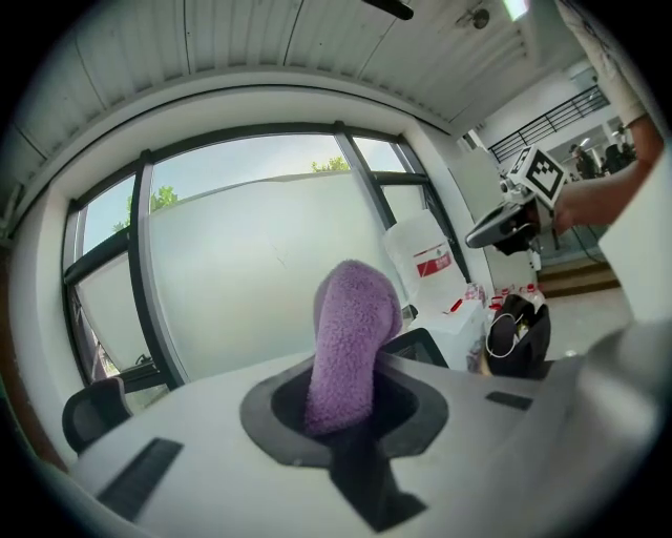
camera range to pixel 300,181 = 106 centimeters
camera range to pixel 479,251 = 134 centimeters
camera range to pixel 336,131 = 125 centimeters
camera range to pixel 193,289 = 71 centimeters
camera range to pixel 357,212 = 120 centimeters
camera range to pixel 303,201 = 105 centimeters
